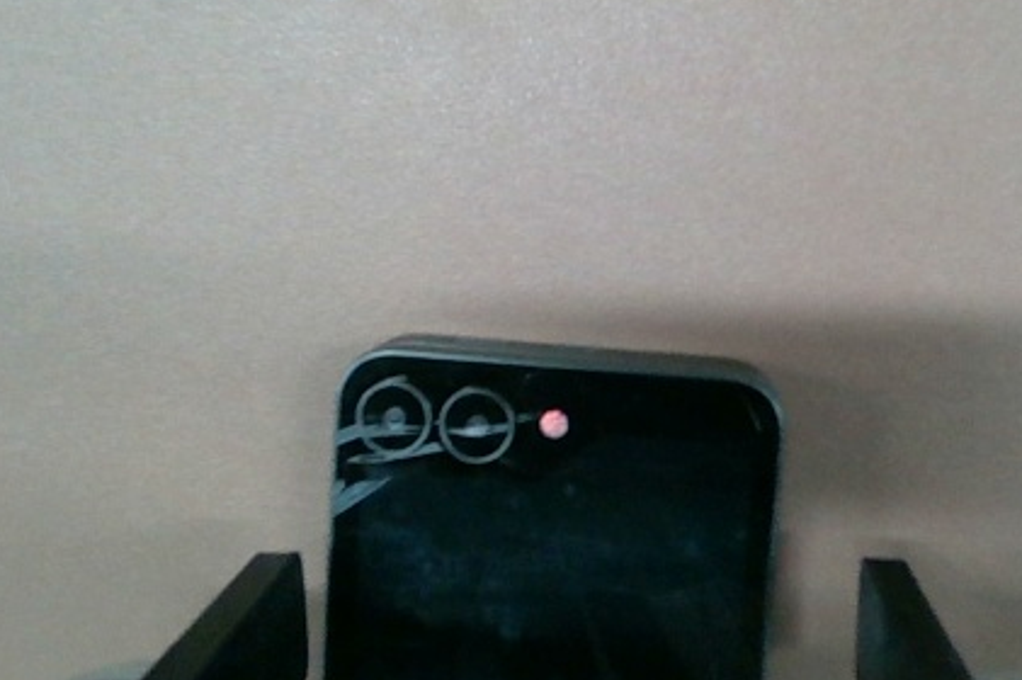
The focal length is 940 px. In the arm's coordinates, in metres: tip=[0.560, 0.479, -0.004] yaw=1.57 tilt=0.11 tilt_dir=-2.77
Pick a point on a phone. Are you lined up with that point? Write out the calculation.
Phone: pixel (557, 513)
Going straight down, the gripper lands at: (590, 581)
Offset right in the image: about -0.003 m
Offset up in the image: about 0.018 m
Image right, in the arm's axes = (cos(yaw), sin(yaw)) = (cos(1.57), sin(1.57)) = (0.001, 1.000)
Image up, in the arm's axes = (-sin(yaw), cos(yaw)) = (-1.000, 0.001)
Move = offset right * image right + offset up * image up = -0.003 * (0.001, 1.000) + 0.018 * (-1.000, 0.001) = (-0.018, -0.003) m
Goal = tip + move = (0.560, 0.479) + (-0.018, -0.003) = (0.542, 0.476) m
Length of the move = sqrt((-0.018)^2 + (-0.003)^2) = 0.018 m
Lined up (within 0.02 m)? 0.018 < 0.02, so yes
